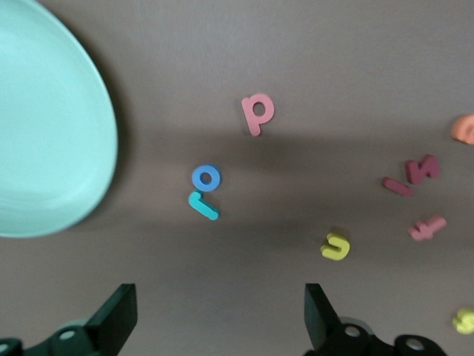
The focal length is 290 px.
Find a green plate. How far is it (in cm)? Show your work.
Location: (58, 129)
Endpoints: (58, 21), (58, 230)
Apparent size = 230 - 21 = 209 px
Real size ≈ 16.4 cm
Distance from the camera = focal length · real size / apparent size = 290 · 16.4 / 209 = 22.8 cm
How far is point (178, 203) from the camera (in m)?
0.270
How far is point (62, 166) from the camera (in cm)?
25.1
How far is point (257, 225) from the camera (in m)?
0.279
